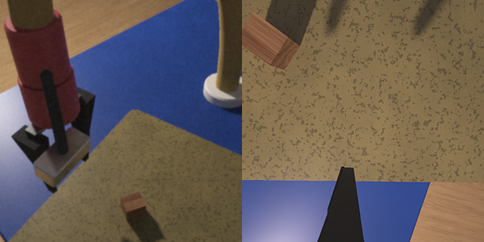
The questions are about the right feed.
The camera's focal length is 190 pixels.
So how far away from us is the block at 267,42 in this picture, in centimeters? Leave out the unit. 14.7
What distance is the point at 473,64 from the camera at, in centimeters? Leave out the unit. 17.5
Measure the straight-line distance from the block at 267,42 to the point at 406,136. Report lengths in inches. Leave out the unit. 5.7
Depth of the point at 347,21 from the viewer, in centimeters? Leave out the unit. 17.1
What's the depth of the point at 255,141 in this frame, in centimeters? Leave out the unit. 18.7
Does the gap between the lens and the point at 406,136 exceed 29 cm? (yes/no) no
